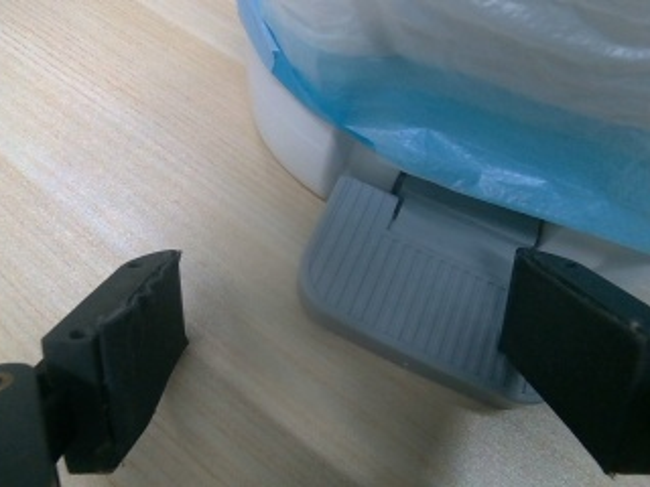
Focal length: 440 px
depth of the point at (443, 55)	0.073 m.
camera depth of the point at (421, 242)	0.098 m.
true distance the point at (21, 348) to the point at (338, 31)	0.095 m.
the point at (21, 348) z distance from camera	0.095 m.
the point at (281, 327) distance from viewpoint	0.111 m.
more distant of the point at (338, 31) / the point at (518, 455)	The point at (518, 455).
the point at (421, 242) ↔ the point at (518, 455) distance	0.057 m.
